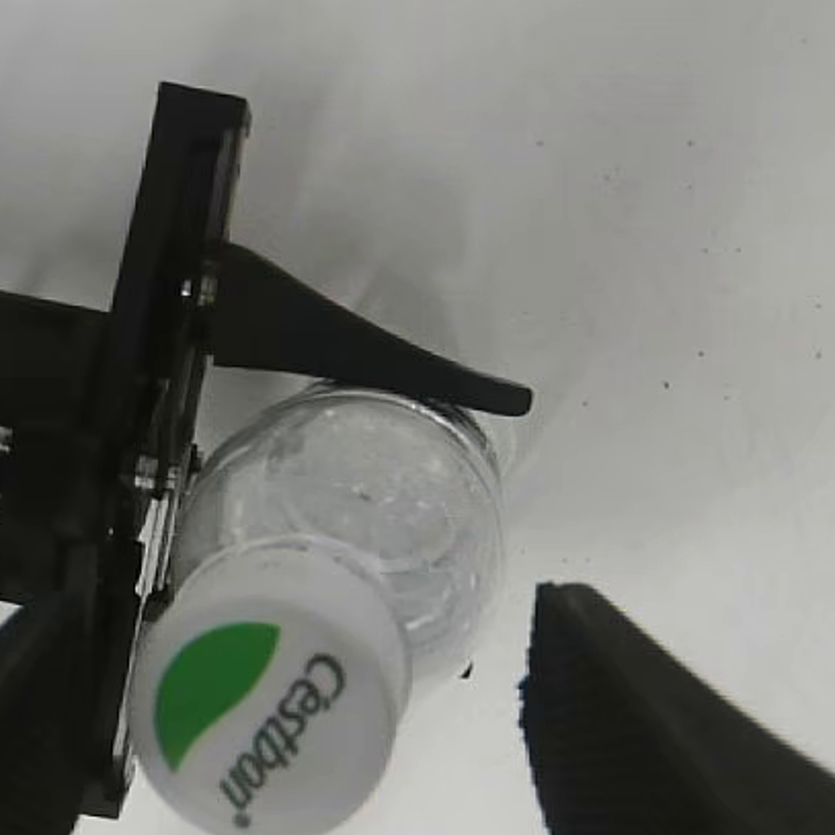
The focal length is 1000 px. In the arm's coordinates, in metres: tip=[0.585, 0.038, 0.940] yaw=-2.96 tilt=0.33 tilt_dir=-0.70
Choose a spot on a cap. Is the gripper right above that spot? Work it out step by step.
Cap: pixel (265, 700)
Where the gripper would land: (309, 665)
Error right in the picture: about -0.003 m
Error up in the picture: about -0.001 m
Picture right, in the arm's axes = (cos(yaw), sin(yaw)) = (cos(-2.96), sin(-2.96)) = (-0.984, -0.181)
Picture up, in the arm's axes = (-sin(yaw), cos(yaw)) = (0.181, -0.984)
Move = error right * picture right + error up * picture up = -0.003 * (-0.984, -0.181) + (-0.001) * (0.181, -0.984) = (0.003, 0.002) m
Goal = tip + move = (0.585, 0.038) + (0.003, 0.002) = (0.588, 0.040) m
Distance to move = sqrt(0.003^2 + 0.002^2) = 0.004 m
Lined up (within 0.02 m)? 0.004 < 0.02, so yes
